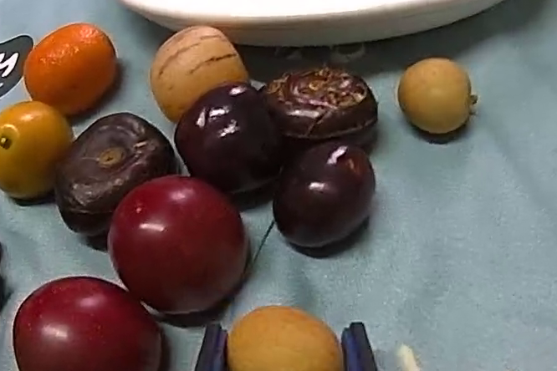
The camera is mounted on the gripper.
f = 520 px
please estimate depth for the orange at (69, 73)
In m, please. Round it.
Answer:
0.20 m.
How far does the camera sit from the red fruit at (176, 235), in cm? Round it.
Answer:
13 cm.
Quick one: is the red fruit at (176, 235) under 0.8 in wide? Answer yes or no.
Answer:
No.
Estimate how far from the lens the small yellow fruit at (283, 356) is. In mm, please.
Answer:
111 mm.
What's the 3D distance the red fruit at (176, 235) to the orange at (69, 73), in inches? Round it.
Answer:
5 in.
